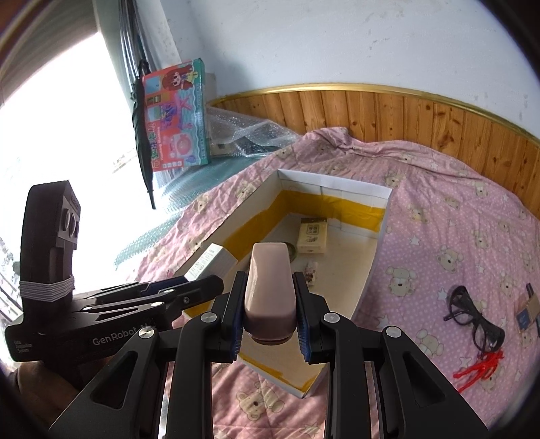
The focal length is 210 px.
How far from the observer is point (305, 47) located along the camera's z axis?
1.581 ft

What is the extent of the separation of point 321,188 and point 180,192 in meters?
0.573

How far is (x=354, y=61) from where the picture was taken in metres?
0.427

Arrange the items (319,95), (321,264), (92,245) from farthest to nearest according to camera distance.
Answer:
(92,245) > (319,95) > (321,264)

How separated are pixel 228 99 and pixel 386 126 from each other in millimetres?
736

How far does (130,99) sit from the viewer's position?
0.684 m

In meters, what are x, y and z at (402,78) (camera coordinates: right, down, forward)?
(0.363, -0.392, 0.368)

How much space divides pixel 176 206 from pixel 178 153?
0.297m

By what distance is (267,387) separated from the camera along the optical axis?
22.7 cm

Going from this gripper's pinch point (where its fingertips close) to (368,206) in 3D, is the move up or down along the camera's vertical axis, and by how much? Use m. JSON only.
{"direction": "up", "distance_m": 0.066}

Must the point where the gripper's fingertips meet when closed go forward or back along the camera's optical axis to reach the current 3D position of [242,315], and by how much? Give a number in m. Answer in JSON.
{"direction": "back", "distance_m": 0.042}

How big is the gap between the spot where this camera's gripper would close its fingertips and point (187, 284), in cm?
6.2

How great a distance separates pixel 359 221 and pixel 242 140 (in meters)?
0.580

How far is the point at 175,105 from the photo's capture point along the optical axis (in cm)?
72.2

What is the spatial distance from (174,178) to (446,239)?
100.4 cm

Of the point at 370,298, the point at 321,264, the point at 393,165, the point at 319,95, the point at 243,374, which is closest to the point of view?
the point at 243,374

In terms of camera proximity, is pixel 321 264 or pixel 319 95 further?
pixel 319 95

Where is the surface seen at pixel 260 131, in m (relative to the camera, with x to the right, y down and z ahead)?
(-0.026, -0.348, 0.733)

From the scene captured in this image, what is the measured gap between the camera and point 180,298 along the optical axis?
127 millimetres

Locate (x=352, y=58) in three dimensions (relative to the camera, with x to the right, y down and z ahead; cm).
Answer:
(24.5, -47.8, 42.2)

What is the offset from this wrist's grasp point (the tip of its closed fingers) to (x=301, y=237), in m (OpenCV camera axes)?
(0.063, -0.010, 0.259)

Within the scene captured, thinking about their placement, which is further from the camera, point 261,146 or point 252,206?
point 261,146

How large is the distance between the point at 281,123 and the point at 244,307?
82.7cm

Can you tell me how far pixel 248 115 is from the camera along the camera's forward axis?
0.796m

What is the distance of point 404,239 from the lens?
34.6cm

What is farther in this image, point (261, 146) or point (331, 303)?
point (261, 146)

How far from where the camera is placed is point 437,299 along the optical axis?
0.240 metres
